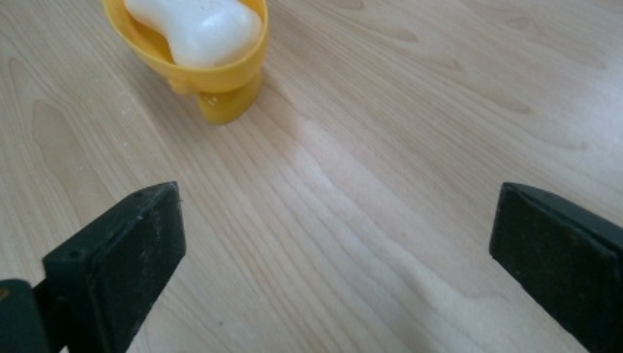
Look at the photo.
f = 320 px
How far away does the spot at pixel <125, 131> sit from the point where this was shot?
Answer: 0.20 meters
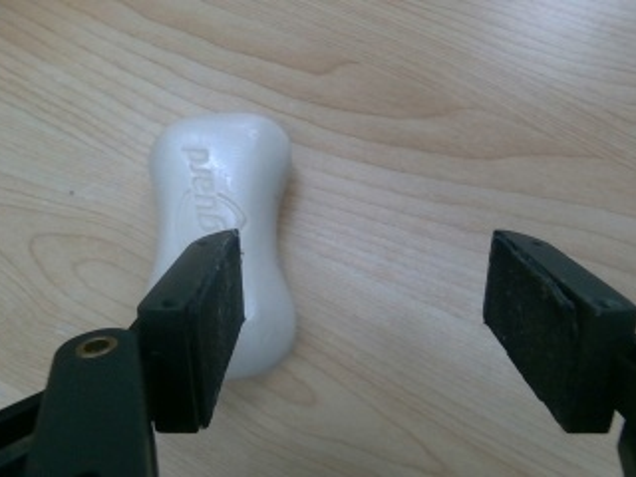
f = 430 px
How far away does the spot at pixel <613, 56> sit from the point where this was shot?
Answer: 0.18 meters
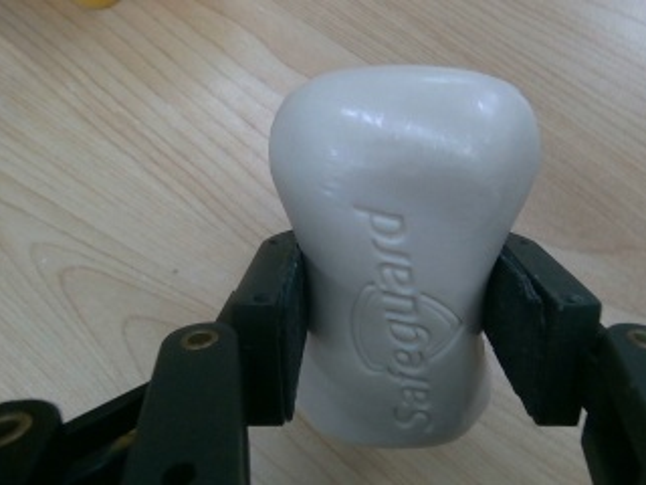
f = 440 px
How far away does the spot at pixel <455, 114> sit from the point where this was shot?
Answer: 0.07 meters
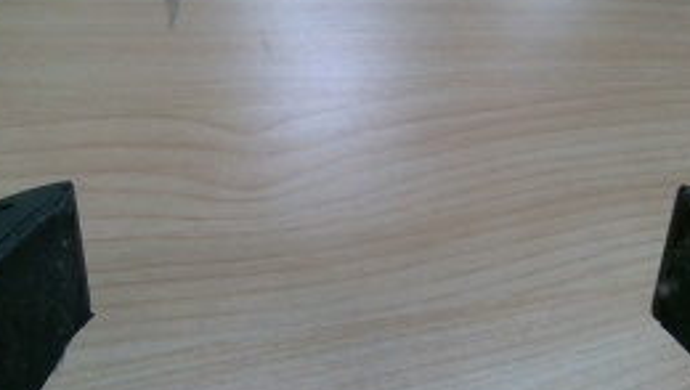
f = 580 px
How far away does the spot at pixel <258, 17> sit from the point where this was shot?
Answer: 0.26 meters
